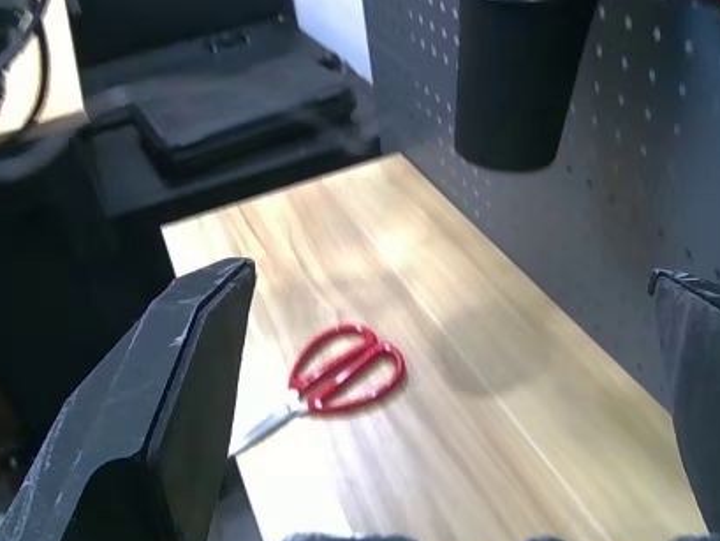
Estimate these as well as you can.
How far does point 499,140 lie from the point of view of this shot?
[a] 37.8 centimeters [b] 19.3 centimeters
[a]
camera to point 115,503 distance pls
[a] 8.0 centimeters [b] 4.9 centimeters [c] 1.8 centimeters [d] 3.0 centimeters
[a]
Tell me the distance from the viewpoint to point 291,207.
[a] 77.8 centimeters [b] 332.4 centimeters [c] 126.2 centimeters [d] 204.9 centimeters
[a]
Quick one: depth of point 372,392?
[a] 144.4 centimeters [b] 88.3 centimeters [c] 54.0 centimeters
[c]
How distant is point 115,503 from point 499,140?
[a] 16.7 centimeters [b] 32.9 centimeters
[b]
